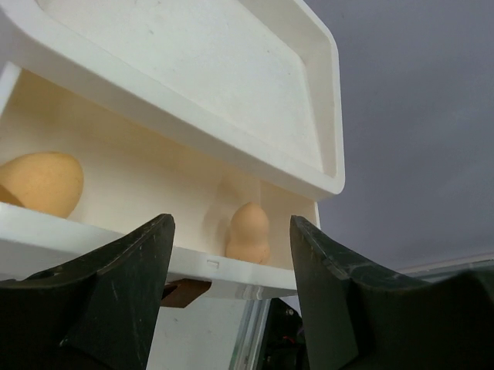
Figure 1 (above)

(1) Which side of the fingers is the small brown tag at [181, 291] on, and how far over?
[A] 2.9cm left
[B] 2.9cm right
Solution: A
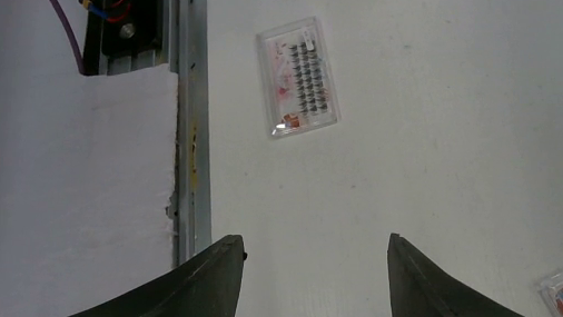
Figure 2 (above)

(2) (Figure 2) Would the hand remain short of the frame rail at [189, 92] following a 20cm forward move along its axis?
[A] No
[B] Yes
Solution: B
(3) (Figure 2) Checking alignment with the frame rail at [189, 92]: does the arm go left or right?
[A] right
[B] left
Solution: B
